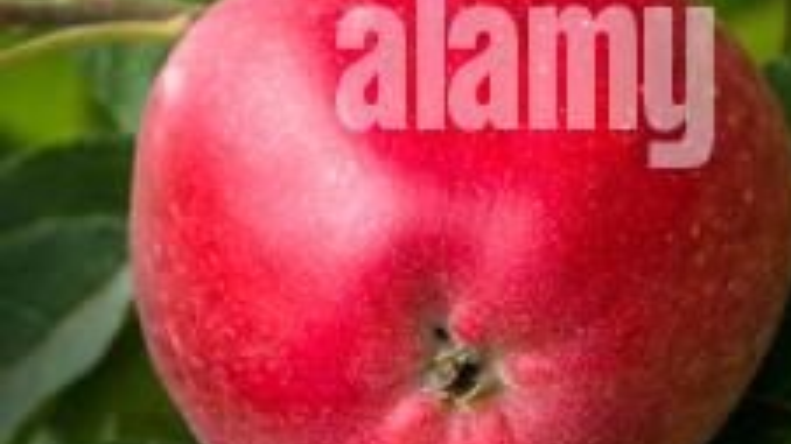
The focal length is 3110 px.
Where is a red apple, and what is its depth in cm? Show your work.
Location: (456, 249)
Edges: (134, 201), (785, 298)
Size in the image = sqrt((785 - 134)^2 + (298 - 201)^2) = 658 px
Physical size: about 7.1 cm
Depth = focal length * physical size / size in the image = 3110 * 7.1 / 658 = 33.6 cm
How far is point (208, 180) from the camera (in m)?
0.339
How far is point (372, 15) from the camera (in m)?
0.339
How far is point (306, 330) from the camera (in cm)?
33.0
